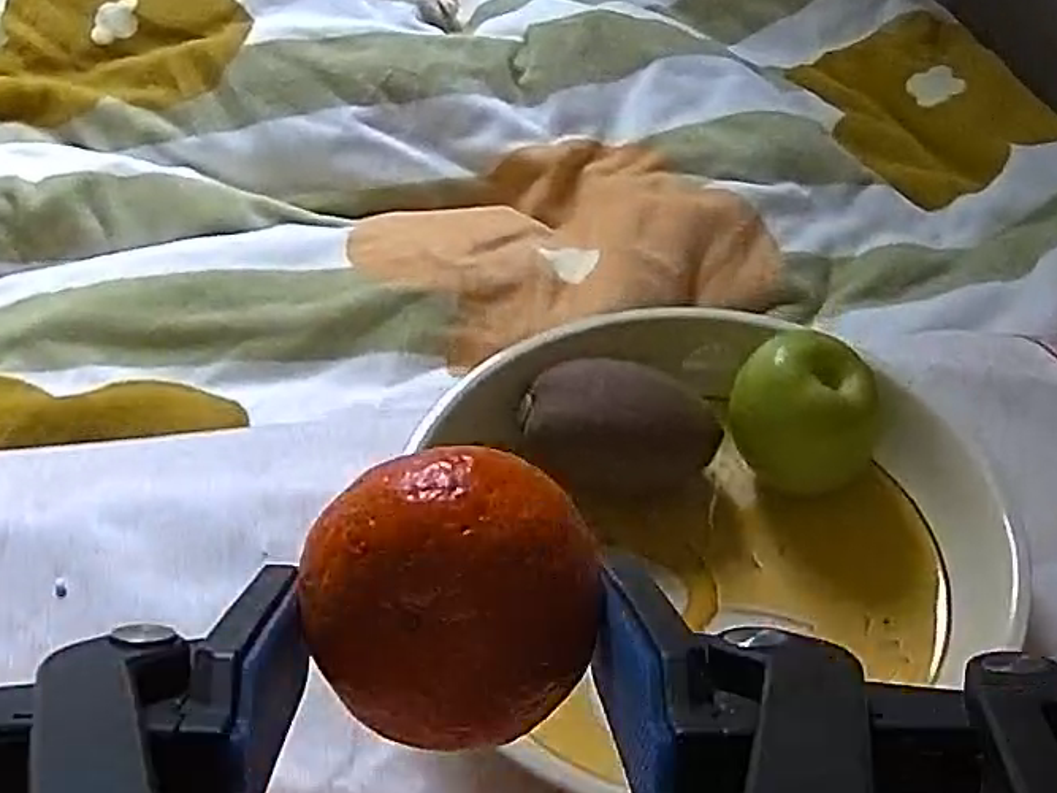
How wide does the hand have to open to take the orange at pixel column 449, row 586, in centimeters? 3.4
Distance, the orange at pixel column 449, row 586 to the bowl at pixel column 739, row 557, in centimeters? 26.8
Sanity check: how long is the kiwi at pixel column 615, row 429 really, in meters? 0.067
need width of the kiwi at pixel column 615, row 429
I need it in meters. 0.043
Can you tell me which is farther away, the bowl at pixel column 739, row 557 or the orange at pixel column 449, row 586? bowl
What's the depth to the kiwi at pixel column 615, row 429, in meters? 0.376
